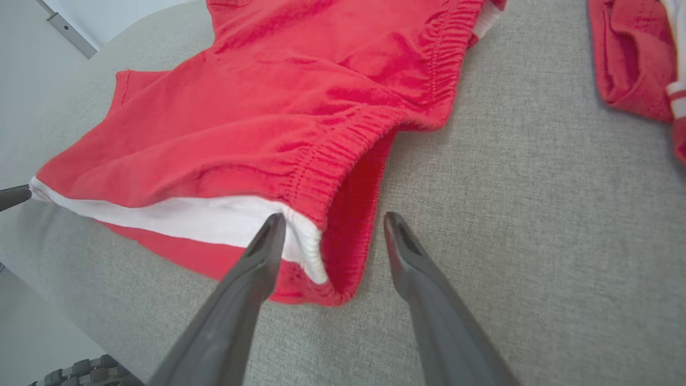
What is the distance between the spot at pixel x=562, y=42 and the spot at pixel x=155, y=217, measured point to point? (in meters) Estimated: 0.264 meters.
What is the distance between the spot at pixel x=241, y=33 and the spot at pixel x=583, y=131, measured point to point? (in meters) Estimated: 0.251 meters.
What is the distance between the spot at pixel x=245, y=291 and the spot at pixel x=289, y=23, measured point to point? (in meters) Estimated: 0.221 meters.
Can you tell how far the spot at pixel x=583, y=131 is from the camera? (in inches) Around 4.6 inches.
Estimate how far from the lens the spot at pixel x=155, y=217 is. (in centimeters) It's about 16.5 centimeters away.
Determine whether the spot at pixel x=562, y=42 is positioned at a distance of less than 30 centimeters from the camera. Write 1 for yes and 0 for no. 1
